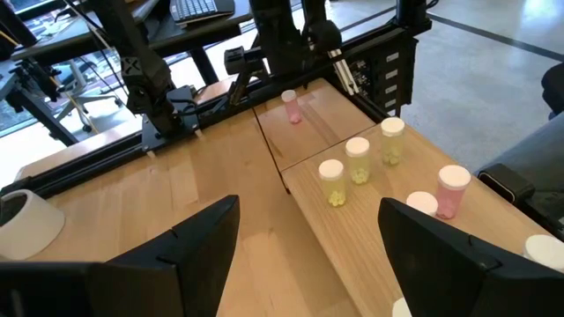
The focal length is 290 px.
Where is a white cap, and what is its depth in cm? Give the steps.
Pixel: (331, 167)
Edge pixels: (318, 169), (343, 169)
Size in pixels = 343 − 318 = 25 px
True size ≈ 2.7 cm
Distance = focal length × true size ÷ size in pixels = 290 × 2.7 ÷ 25 = 31.3 cm
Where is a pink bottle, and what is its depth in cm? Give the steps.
Pixel: (455, 177)
Edge pixels: (438, 186), (462, 196)
Size in pixels = √((462 − 438)² + (196 − 186)²) = 26 px
True size ≈ 2.5 cm
Distance = focal length × true size ÷ size in pixels = 290 × 2.5 ÷ 26 = 27.9 cm
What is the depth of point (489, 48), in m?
2.032
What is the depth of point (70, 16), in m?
1.120
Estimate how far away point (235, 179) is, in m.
0.494
